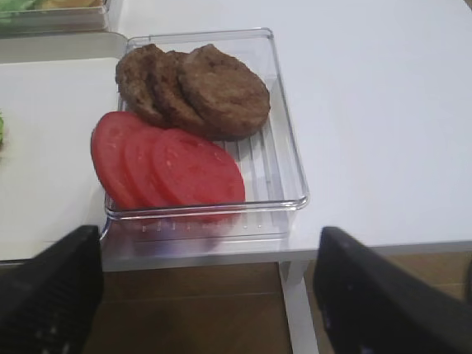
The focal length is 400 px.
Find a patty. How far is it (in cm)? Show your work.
Pixel: (230, 98)
Opposite edges: (188, 55), (260, 127)
Size in the image = sqrt((260 - 188)^2 + (127 - 55)^2) = 102 px
Physical size ≈ 8.6 cm
Depth = focal length * physical size / size in the image = 400 * 8.6 / 102 = 33.7 cm
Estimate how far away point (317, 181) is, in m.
0.332
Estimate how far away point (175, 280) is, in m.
1.070
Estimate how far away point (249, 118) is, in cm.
32.1
